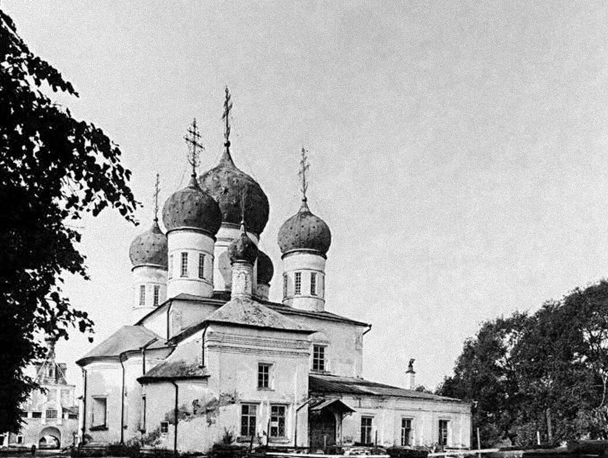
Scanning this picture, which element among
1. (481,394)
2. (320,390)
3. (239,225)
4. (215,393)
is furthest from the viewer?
(481,394)

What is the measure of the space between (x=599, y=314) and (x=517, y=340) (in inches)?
305

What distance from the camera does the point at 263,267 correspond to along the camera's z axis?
37215 millimetres

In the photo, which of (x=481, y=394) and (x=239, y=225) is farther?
(x=481, y=394)

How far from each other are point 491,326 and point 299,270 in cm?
1470

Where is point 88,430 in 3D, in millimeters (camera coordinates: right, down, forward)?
(-9443, 8805, 30459)

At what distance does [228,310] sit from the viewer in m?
26.1

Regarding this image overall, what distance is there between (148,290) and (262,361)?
1495 centimetres

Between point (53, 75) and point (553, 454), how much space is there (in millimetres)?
10050

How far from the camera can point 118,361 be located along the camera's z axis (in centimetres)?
3056

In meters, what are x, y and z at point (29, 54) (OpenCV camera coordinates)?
(-3.85, -2.45, 9.84)

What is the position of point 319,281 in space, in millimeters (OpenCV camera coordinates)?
(823, 2827, 37466)

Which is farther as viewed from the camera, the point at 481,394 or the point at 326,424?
the point at 481,394

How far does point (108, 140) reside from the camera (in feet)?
33.8

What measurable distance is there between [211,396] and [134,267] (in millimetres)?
16771

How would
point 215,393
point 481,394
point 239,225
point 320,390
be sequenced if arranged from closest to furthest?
1. point 215,393
2. point 320,390
3. point 239,225
4. point 481,394

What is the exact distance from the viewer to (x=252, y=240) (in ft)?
105

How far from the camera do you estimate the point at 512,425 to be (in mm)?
43351

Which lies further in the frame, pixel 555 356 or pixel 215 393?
pixel 555 356

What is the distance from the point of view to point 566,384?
3697cm

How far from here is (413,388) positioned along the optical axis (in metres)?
39.9

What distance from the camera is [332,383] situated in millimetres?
31298

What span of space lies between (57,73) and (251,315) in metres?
17.2
